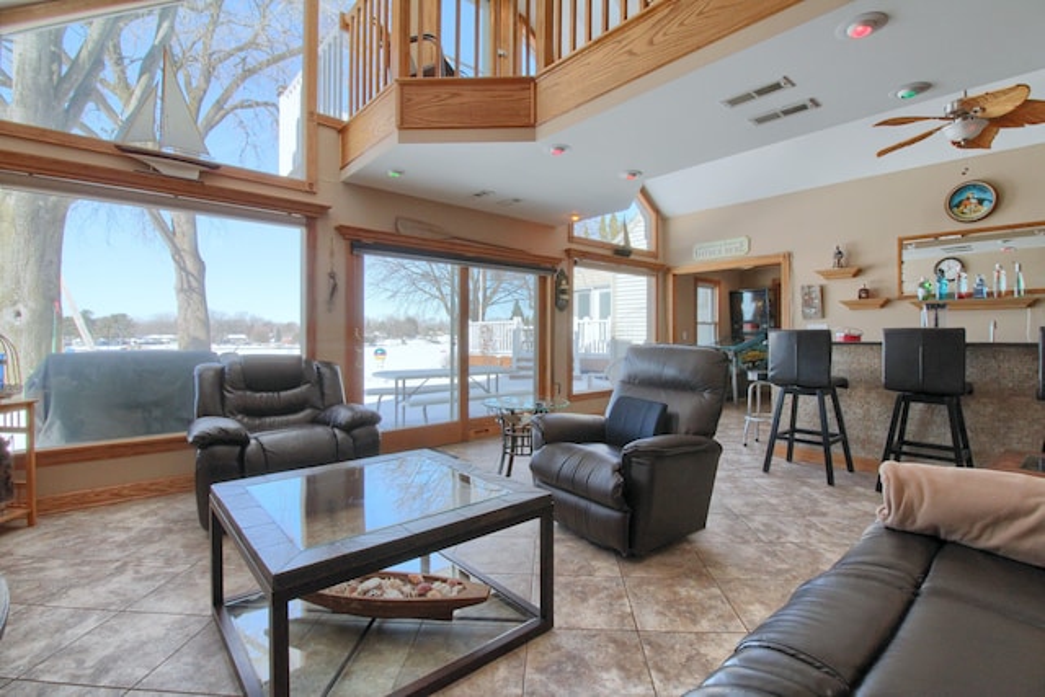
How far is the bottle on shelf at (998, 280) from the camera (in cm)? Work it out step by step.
Edge pixels: (999, 263), (997, 297)
Real size ≈ 31.6 cm
Size in the image = √((999 - 997)² + (297 - 263)²) = 34 px
Focal length ≈ 490 px
Depth = focal length × real size / size in the image = 490 × 31.6 / 34 = 455.4 cm
